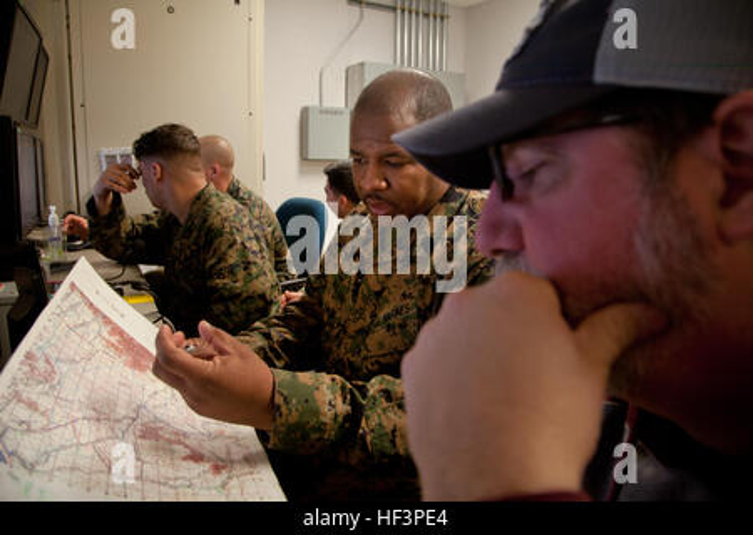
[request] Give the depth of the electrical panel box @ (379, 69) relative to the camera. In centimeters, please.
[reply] 316.1 centimeters
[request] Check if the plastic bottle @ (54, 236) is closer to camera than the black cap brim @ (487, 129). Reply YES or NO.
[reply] NO
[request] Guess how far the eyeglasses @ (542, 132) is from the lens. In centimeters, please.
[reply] 50.7 centimeters
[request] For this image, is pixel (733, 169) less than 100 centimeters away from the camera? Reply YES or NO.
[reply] YES
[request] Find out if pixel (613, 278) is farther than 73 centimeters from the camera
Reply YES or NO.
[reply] NO
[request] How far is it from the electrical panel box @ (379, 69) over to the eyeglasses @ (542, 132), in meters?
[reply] 2.767 meters
